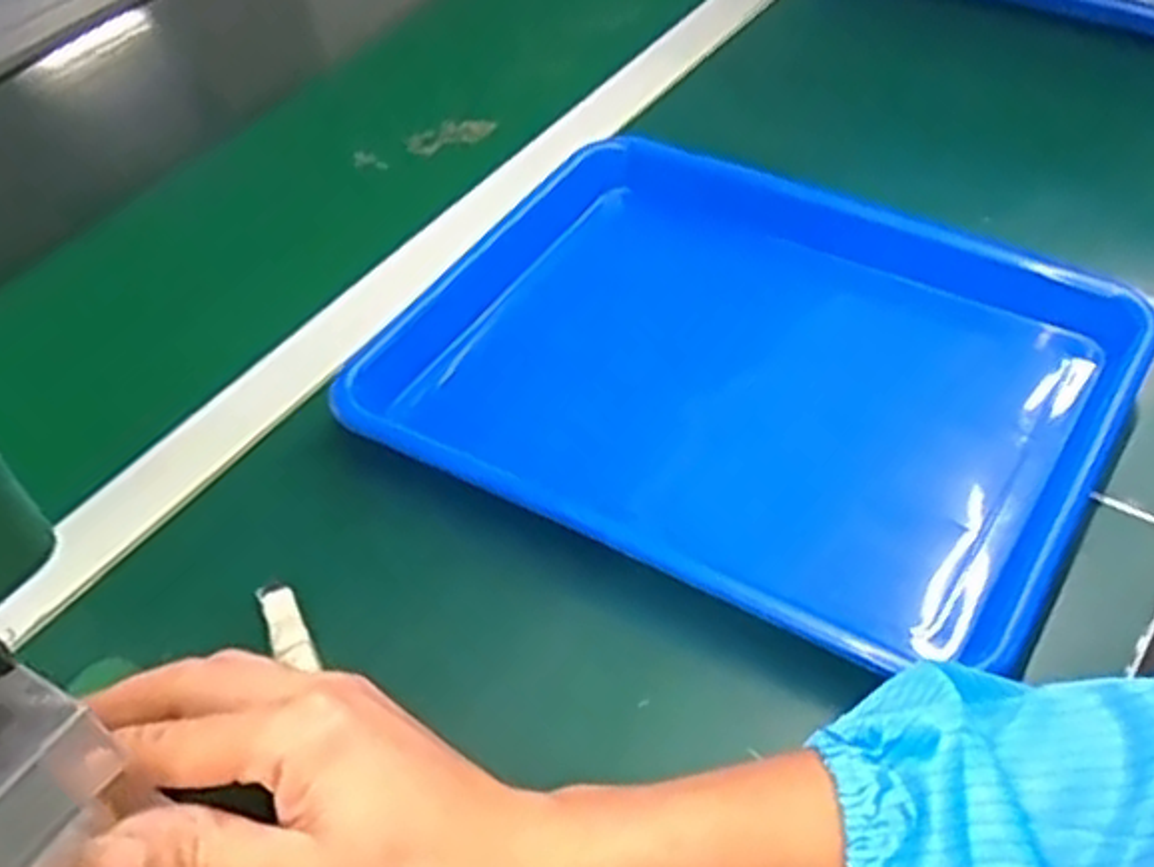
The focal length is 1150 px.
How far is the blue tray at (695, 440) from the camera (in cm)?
54.9
